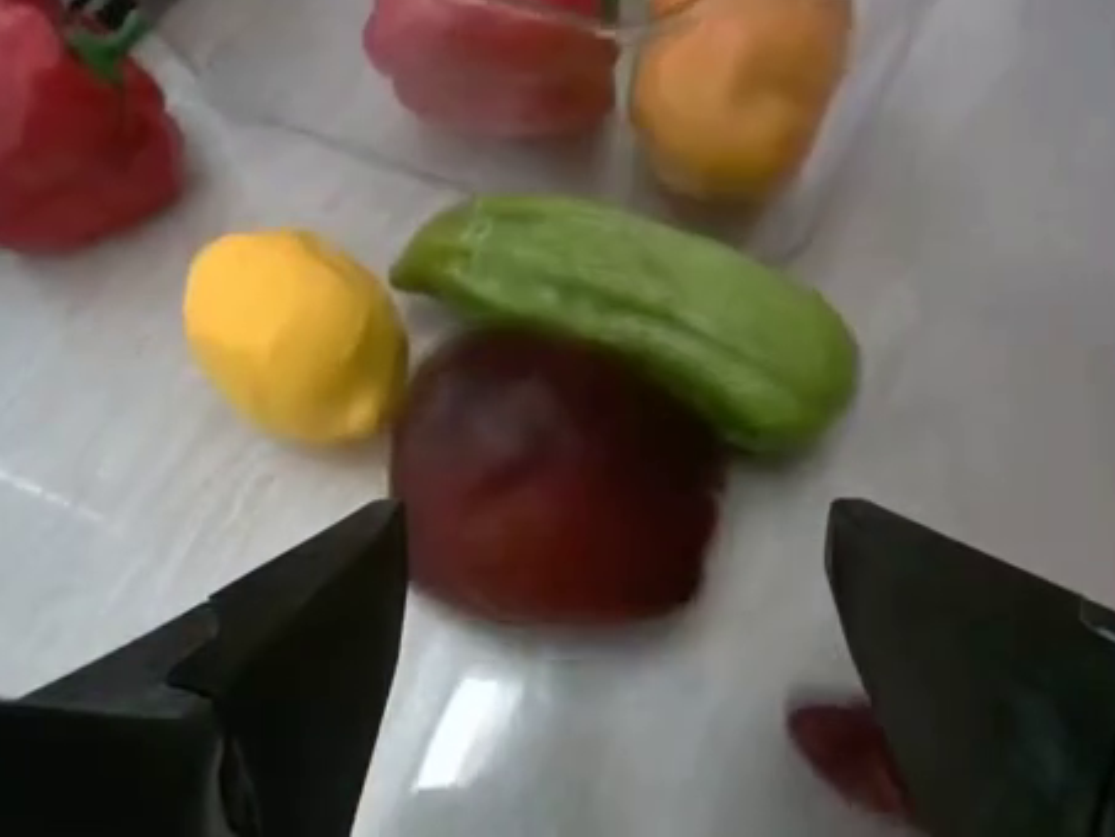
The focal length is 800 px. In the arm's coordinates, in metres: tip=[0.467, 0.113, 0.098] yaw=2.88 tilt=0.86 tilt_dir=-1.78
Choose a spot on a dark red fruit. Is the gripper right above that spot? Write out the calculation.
Dark red fruit: pixel (555, 473)
Going straight down, the gripper lands at: (609, 674)
Error right in the picture ≈ -0.010 m
Error up in the picture ≈ 0.026 m
Picture right, in the arm's axes = (cos(yaw), sin(yaw)) = (cos(2.88), sin(2.88)) = (-0.966, 0.259)
Picture up, in the arm's axes = (-sin(yaw), cos(yaw)) = (-0.259, -0.966)
Move = error right × picture right + error up × picture up = -0.010 × (-0.966, 0.259) + 0.026 × (-0.259, -0.966) = (0.003, -0.028) m
Target = tip + move = (0.467, 0.113) + (0.003, -0.028) = (0.470, 0.085) m
Length of the move = √(0.003² + (-0.028)²) = 0.028 m
Lined up (within 0.02 m)? 0.028 ≥ 0.02, so no
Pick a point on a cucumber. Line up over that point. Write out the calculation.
Cucumber: pixel (648, 308)
Going straight down, the gripper lands at: (609, 674)
Error right in the picture ≈ 0.011 m
Error up in the picture ≈ 0.078 m
Picture right, in the arm's axes = (cos(yaw), sin(yaw)) = (cos(2.88), sin(2.88)) = (-0.966, 0.259)
Picture up, in the arm's axes = (-sin(yaw), cos(yaw)) = (-0.259, -0.966)
Move = error right × picture right + error up × picture up = 0.011 × (-0.966, 0.259) + 0.078 × (-0.259, -0.966) = (-0.031, -0.072) m
Target = tip + move = (0.467, 0.113) + (-0.031, -0.072) = (0.436, 0.041) m
Length of the move = √((-0.031)² + (-0.072)²) = 0.078 m
Lined up before the move (within 0.02 m)? 0.078 ≥ 0.02, so no
